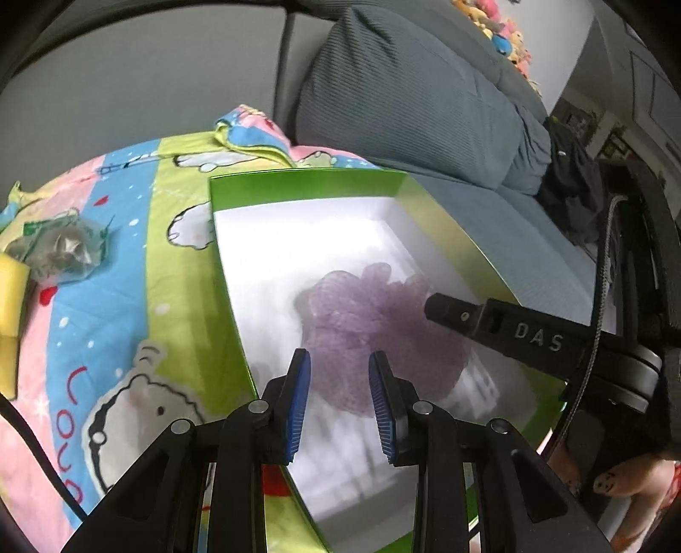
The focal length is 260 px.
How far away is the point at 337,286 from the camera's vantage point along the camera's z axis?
20.0 cm

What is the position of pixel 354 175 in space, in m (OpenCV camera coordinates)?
(0.016, -0.110, 0.232)

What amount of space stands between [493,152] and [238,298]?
29.24 inches

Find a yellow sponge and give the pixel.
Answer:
(11, 294)

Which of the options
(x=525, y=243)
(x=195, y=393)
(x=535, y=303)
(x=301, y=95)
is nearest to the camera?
(x=195, y=393)

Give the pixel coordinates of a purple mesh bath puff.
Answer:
(375, 328)

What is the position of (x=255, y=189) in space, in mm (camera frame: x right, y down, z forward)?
(-68, -83, 197)

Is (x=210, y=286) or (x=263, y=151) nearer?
(x=210, y=286)

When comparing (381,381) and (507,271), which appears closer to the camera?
(381,381)

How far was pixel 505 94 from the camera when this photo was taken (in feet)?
1.899

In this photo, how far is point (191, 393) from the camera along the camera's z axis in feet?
0.468

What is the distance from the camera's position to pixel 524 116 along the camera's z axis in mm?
575

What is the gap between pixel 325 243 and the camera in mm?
251

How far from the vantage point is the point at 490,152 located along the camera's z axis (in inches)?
21.74

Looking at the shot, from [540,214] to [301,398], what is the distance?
3.645ft

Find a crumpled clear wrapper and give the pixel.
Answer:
[64, 247]

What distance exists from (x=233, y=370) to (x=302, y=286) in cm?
8.9

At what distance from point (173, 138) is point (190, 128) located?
43 millimetres

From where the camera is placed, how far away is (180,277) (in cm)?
19.5

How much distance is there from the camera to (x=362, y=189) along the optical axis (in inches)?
9.89

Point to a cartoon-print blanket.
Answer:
(107, 298)
